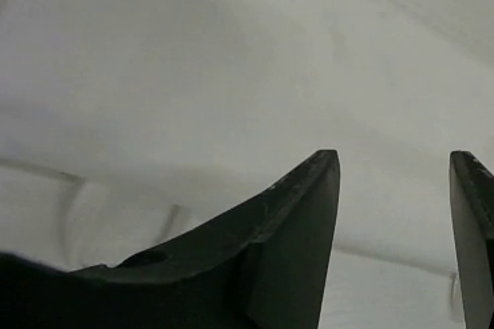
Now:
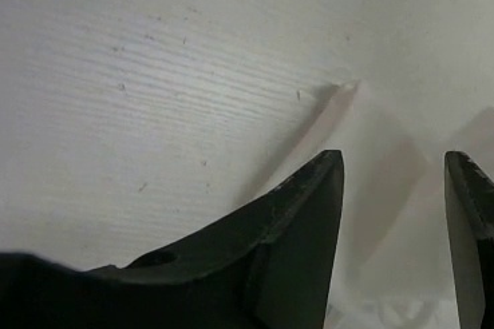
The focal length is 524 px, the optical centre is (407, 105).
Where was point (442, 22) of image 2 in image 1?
out of view
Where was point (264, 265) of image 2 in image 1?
on the gripper
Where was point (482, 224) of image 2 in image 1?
on the gripper
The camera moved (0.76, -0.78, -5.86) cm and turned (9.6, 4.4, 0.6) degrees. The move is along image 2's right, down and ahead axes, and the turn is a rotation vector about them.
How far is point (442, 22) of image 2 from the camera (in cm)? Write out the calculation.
In image 1: out of view, so can't triangulate
Estimated depth ≈ 37.8 cm
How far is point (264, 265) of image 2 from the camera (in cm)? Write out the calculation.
In image 1: it moves with the camera, so can't triangulate
Estimated depth ≈ 7.5 cm
